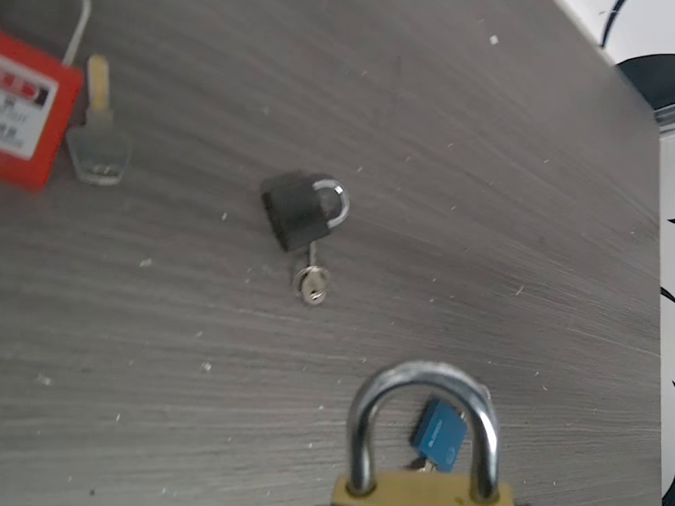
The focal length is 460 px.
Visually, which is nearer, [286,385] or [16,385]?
[16,385]

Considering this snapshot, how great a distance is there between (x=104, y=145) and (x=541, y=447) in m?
0.38

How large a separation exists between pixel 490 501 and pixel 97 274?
193mm

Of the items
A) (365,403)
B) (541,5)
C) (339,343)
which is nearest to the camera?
(365,403)

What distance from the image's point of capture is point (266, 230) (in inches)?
10.43

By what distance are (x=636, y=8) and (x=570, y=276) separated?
337mm

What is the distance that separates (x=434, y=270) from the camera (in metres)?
0.33

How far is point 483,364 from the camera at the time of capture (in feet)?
1.15

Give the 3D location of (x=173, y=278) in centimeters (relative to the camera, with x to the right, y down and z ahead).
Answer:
(-7.4, 1.2, 23.6)

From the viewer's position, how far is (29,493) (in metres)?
0.20

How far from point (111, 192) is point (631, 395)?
550mm

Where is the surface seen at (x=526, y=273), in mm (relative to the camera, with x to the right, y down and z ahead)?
(174, 18, 398)

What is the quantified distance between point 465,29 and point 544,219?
0.18 m

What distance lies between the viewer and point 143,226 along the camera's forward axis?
0.762ft

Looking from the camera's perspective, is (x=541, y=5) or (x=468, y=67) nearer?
(x=468, y=67)

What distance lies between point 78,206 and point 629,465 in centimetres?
56.3

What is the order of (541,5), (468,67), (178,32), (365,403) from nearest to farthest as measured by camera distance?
(365,403) < (178,32) < (468,67) < (541,5)

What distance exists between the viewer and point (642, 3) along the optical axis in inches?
20.15

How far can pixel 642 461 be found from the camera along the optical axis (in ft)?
1.61

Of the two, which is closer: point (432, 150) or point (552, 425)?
point (432, 150)

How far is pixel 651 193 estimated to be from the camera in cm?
58.6

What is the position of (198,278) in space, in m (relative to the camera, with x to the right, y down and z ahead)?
(-0.065, 0.012, 0.242)

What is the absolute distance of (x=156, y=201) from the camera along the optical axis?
236 millimetres
